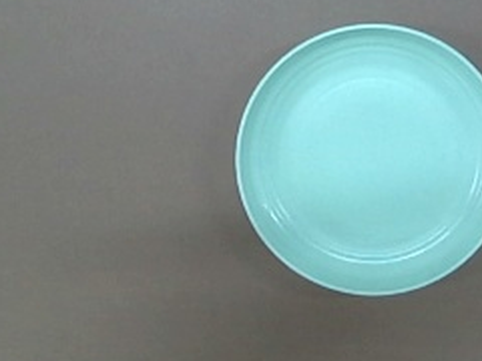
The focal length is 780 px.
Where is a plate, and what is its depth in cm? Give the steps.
Location: (372, 145)
Opposite edges: (373, 25), (373, 293)
Size in pixels = 293 - 25 = 268 px
Physical size ≈ 19.6 cm
Distance = focal length · physical size / size in pixels = 780 · 19.6 / 268 = 57.0 cm
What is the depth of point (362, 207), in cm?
58.0
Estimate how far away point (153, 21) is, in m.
0.575
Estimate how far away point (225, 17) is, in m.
0.575
